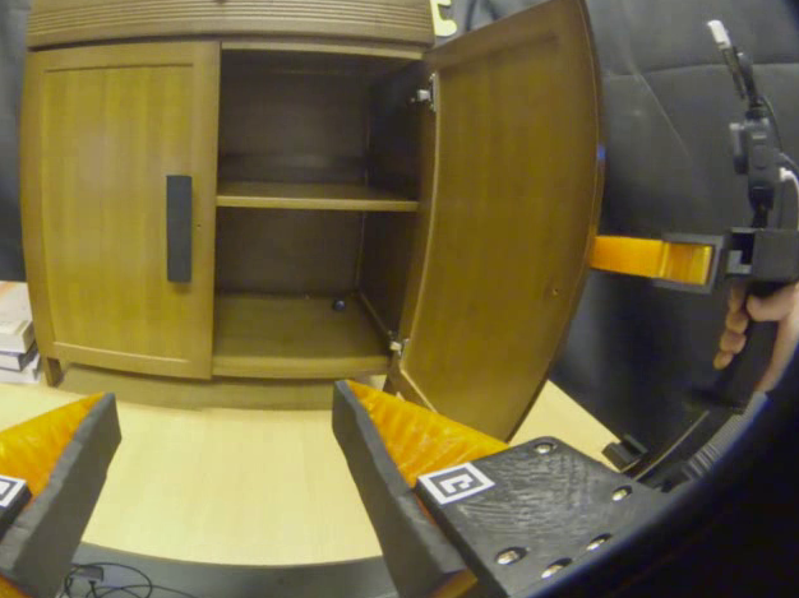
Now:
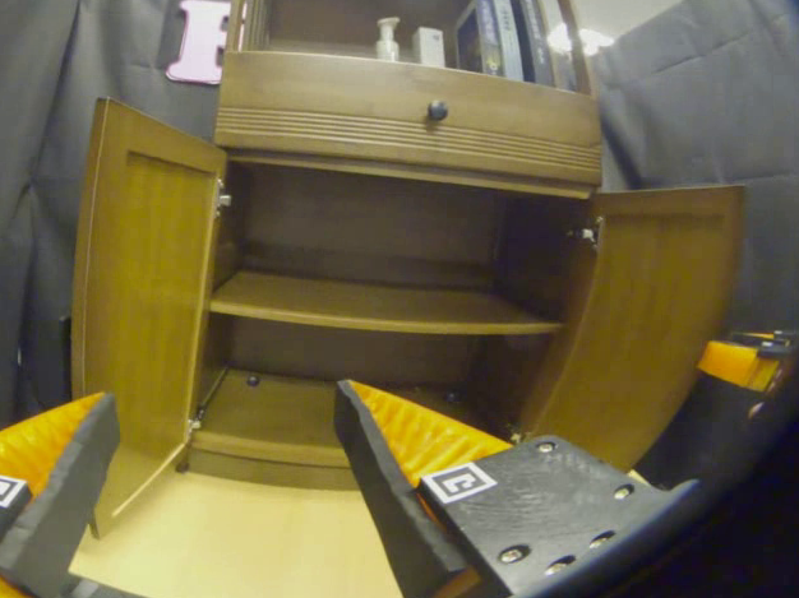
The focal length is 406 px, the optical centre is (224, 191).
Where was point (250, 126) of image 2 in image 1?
[53, 26]
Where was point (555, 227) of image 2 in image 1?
[402, 99]
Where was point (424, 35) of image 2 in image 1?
out of view
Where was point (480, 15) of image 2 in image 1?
out of view
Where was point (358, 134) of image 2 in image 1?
[148, 20]
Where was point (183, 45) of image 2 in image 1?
out of view
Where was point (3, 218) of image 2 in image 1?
out of view
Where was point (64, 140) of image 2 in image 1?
out of view
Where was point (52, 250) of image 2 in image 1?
out of view
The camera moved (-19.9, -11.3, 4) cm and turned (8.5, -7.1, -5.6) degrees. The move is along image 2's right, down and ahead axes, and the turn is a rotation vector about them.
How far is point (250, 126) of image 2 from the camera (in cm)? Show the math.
Same point in image 1: (53, 26)
Lens distortion: too large to triangulate
Depth ≈ 55.9 cm
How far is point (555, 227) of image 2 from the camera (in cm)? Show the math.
Same point in image 1: (402, 99)
Lens distortion: too large to triangulate
Depth ≈ 52.5 cm
